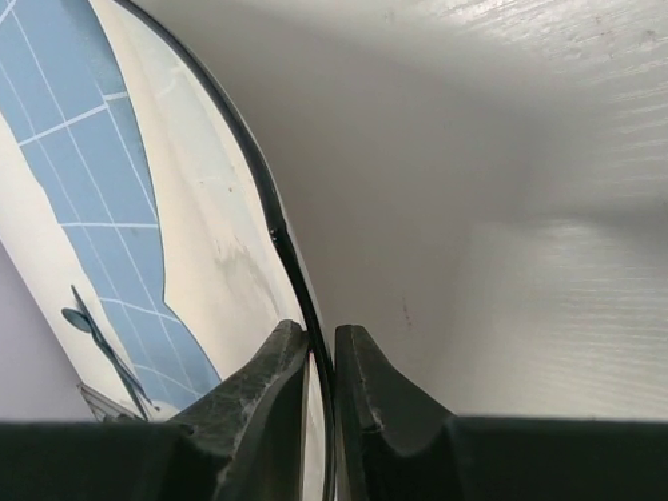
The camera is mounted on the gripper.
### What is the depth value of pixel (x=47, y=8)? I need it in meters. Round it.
0.32

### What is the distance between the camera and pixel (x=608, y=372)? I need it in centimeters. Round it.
16

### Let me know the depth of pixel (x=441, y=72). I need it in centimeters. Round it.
16

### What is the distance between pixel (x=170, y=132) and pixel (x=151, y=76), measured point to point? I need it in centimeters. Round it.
3

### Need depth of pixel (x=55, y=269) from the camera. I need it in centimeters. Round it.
63

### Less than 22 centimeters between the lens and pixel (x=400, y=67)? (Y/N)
Y

